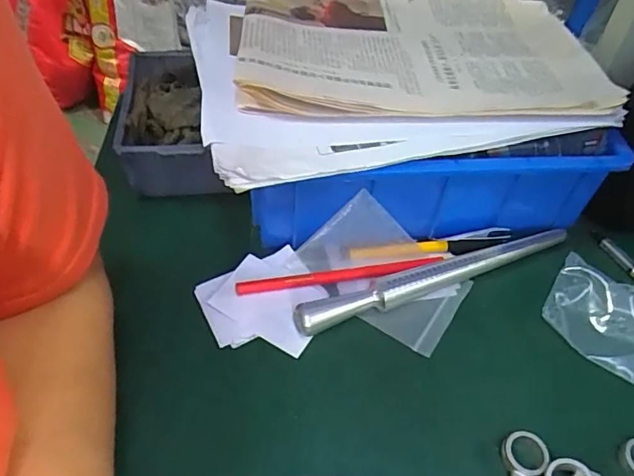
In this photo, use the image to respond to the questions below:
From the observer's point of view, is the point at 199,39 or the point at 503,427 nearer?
the point at 503,427

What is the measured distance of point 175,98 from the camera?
1.377 feet

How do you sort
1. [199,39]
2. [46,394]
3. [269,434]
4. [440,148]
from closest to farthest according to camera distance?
[46,394], [269,434], [440,148], [199,39]

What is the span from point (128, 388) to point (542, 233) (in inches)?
12.91

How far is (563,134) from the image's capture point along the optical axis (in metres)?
0.36

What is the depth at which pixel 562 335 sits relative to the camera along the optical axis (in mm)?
352

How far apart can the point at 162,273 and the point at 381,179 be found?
0.17m

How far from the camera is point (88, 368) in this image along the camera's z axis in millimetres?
250

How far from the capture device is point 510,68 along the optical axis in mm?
389

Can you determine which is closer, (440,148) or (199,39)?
(440,148)

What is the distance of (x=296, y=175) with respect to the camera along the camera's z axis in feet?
1.05

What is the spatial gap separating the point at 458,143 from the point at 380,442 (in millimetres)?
202

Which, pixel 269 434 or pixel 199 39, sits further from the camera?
pixel 199 39

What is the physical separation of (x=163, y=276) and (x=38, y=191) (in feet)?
0.58

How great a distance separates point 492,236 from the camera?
0.39 m

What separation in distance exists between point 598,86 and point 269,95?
241mm

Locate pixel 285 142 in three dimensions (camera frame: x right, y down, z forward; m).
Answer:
(-0.021, -0.065, 0.345)

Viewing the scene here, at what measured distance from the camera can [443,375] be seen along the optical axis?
13.06 inches

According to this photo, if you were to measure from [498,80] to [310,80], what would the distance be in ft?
0.47

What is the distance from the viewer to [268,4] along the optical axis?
470 mm

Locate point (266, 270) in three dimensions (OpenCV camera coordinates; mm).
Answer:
(-37, 24, 374)

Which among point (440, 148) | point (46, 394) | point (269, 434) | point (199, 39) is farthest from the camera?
point (199, 39)

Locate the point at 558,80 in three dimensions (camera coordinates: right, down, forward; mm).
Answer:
(184, -120, 375)
